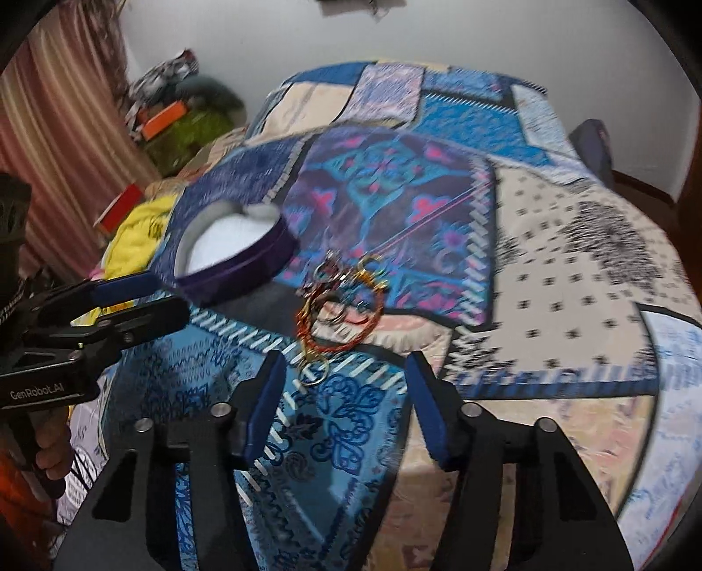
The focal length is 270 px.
The segment joining the heart-shaped tin at <237, 258> and the patchwork bedspread at <548, 263> has a length of 0.214 meters.
The depth of the point at <363, 107> exceeds that of the point at <339, 477> by 0.393 meters.
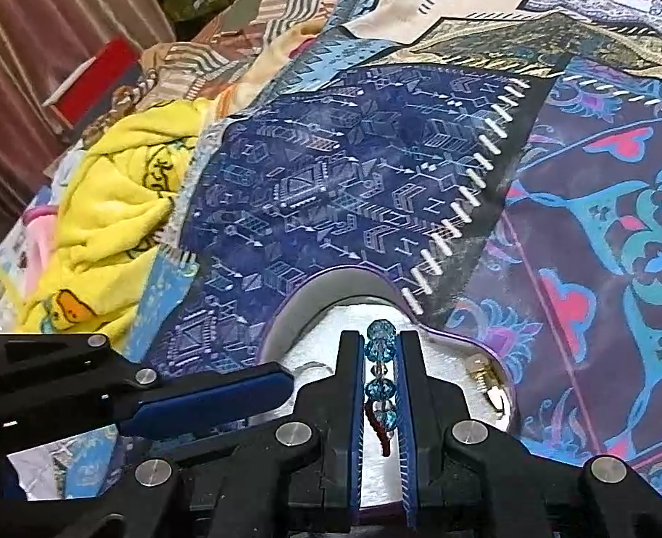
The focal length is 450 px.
The segment joining the point at <500, 378> and the box at <341, 282> has a length of 0.075 meters.
